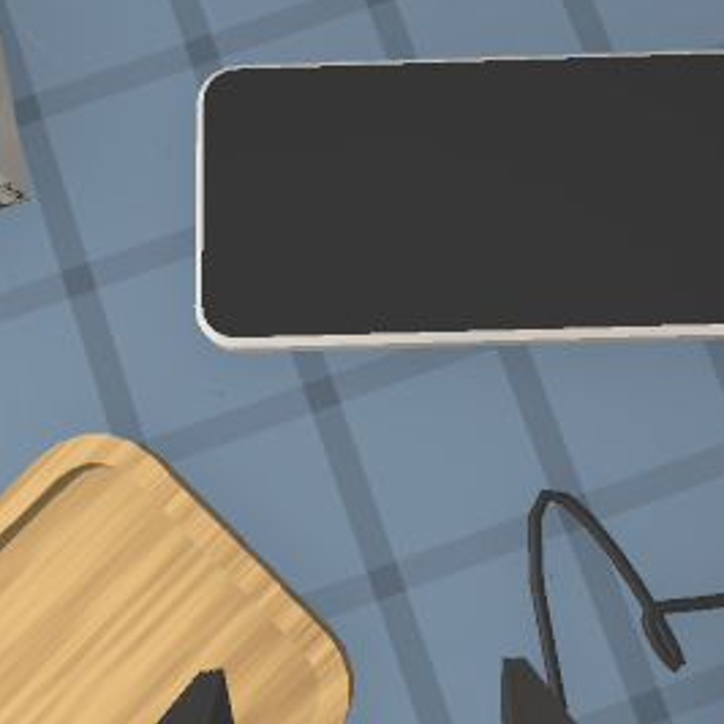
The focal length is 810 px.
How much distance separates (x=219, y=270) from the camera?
0.648ft

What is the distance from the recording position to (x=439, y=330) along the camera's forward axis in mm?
190

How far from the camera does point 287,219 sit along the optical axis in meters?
0.199

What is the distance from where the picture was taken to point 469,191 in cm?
19.7

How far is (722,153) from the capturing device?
194 millimetres

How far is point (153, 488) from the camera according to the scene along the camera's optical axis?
0.185 m

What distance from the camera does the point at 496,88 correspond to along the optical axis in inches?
7.97

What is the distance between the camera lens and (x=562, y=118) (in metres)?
0.199

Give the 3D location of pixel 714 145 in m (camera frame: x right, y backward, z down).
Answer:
(0.085, -0.195, -0.051)

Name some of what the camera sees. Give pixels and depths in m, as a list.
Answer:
- phone (504, 202): 0.196 m
- tray (9, 703): 0.184 m

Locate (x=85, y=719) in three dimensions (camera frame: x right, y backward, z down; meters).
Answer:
(-0.063, -0.182, 0.082)
